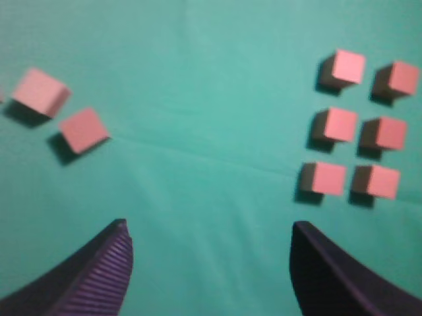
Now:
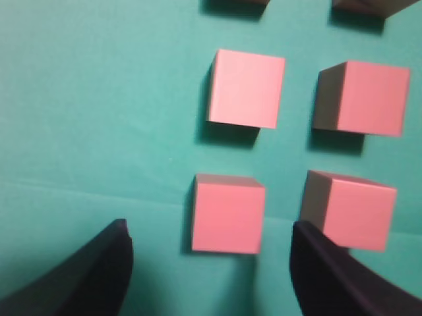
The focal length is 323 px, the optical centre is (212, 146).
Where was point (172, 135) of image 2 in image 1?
[294, 142]
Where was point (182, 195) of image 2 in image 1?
[295, 172]
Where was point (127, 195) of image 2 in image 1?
[270, 169]
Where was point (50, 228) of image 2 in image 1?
[232, 183]
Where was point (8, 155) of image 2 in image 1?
[217, 144]
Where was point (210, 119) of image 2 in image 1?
[323, 133]
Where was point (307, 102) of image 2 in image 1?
[356, 132]
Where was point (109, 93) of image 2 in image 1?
[267, 119]
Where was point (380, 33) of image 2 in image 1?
[388, 103]
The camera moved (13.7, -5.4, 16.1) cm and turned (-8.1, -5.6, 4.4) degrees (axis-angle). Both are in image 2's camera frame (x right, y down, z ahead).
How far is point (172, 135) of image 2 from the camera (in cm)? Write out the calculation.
In image 1: (294, 142)
Lens distortion: small
Without the rotation = (294, 142) rotated by (8.1, 5.6, -4.4) degrees = (328, 87)
Parallax in x = 328 - 172 = 156 px
Pixels from centre = 328 - 212 = 116 px
Depth = (focal length × move right - pixels from centre × move ahead) / parallax = (323 × 13.7 - 116 × 16.1) / 156 = (4425.1 - 1867.6) / 156 = 2557.5 / 156 = 16.4 cm
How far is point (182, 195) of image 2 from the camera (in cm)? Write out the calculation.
In image 1: (295, 172)
Lens distortion: small
Without the rotation = (295, 172) rotated by (8.1, 5.6, -4.4) degrees = (330, 118)
Parallax in x = 330 - 182 = 148 px
Pixels from centre = 330 - 212 = 118 px
Depth = (focal length × move right - pixels from centre × move ahead) / parallax = (323 × 13.7 - 118 × 16.1) / 148 = (4425.1 - 1899.8) / 148 = 2525.3 / 148 = 17.1 cm
